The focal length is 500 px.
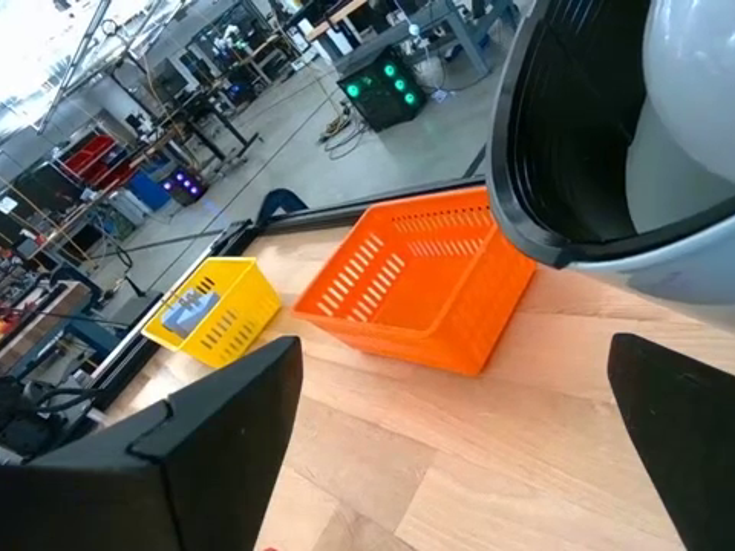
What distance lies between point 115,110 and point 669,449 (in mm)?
4841

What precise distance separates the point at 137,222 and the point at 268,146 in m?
1.324

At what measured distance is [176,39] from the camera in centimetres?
424.2

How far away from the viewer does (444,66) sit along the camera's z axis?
3497 mm

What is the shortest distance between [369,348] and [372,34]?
3.580 meters

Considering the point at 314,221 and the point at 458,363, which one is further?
the point at 314,221

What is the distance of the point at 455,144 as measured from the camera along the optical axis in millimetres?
2700

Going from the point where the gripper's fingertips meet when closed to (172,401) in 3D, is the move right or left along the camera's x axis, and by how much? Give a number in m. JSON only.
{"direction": "left", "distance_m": 0.050}

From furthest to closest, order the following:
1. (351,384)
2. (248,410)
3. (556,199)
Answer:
1. (351,384)
2. (556,199)
3. (248,410)

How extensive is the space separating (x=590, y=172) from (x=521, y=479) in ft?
0.504

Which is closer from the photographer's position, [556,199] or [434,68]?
[556,199]

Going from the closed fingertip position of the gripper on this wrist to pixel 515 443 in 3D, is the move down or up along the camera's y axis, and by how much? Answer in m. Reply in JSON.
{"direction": "down", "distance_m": 0.063}

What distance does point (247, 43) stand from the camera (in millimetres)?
4440

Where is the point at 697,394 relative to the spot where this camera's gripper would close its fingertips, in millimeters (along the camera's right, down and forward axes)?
(31, 1, -35)

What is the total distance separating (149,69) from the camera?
166.27 inches

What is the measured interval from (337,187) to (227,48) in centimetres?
196.9

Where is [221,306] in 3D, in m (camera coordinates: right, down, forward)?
(-0.133, 0.029, 0.472)

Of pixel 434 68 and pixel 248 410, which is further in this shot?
pixel 434 68

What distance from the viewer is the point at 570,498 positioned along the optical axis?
0.198m

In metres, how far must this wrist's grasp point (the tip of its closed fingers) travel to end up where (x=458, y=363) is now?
0.166

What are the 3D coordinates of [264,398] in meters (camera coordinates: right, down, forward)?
(-0.018, 0.021, 0.088)

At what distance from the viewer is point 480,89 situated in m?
3.056

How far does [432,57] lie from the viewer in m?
3.323

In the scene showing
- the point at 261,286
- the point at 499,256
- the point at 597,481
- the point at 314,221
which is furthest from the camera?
the point at 314,221

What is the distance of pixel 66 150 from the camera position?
412.2 cm

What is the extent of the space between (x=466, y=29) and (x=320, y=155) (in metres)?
1.617

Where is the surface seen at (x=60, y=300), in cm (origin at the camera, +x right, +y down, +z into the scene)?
(-95.2, 7.9, 163.7)
